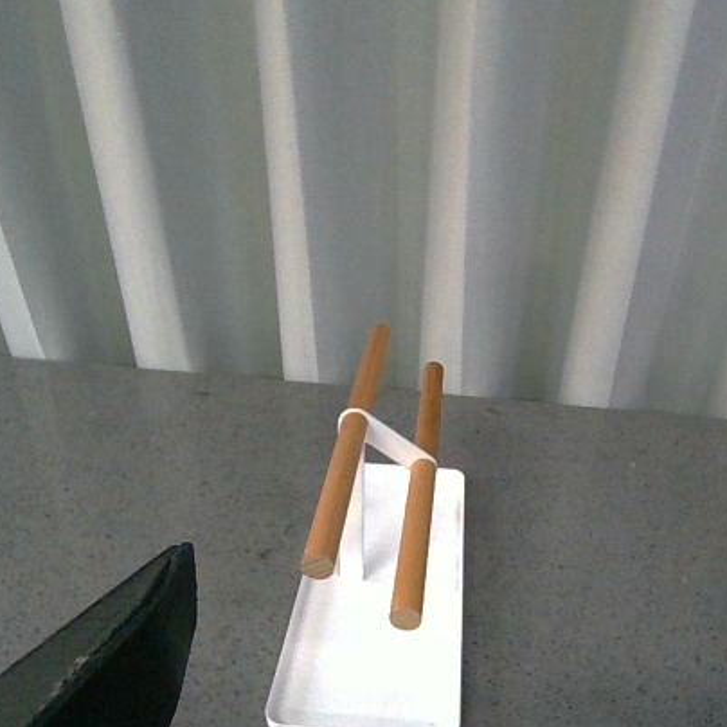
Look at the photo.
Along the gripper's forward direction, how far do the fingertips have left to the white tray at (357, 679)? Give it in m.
0.212
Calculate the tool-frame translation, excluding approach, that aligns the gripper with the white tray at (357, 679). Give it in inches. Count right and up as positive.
-1.8, -10.6
